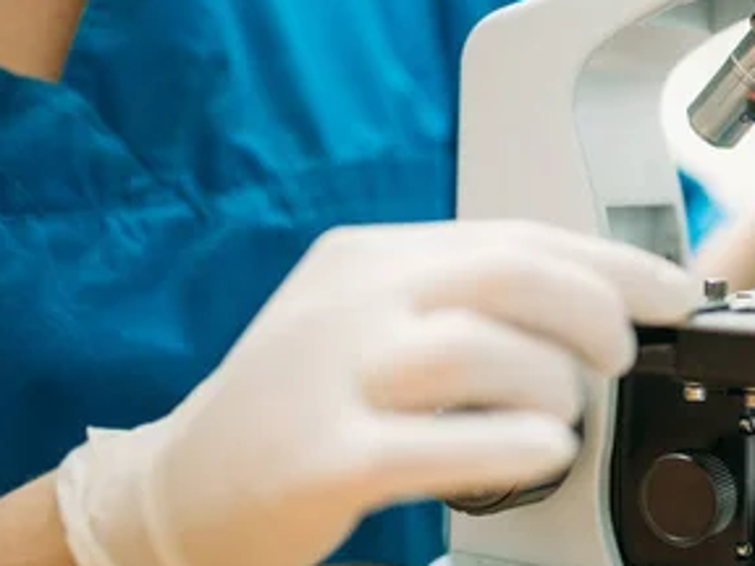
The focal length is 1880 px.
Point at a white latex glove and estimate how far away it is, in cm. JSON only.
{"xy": [363, 407], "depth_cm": 43.2}
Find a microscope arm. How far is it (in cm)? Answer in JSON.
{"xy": [619, 129], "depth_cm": 59.0}
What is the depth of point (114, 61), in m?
0.603
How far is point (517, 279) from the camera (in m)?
0.447
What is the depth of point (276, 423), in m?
0.437
